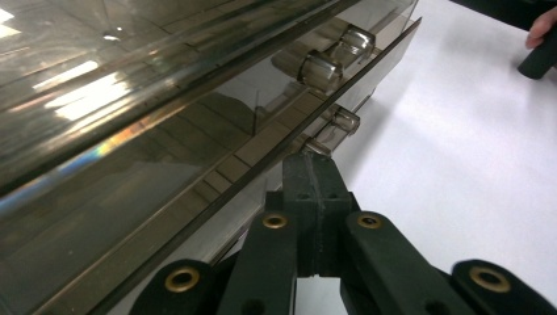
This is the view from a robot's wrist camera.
(1) Measure point x=352, y=187 to point x=522, y=293, straight line. Answer in inches. Leave out the unit.
Solution: 4.7
(2) What is the depth value of point x=329, y=229 in inches? Leave out the unit.
Solution: 3.0
(3) What's the distance between point x=402, y=166 and point x=329, y=229 in inches? Leave out the unit.
Solution: 5.1
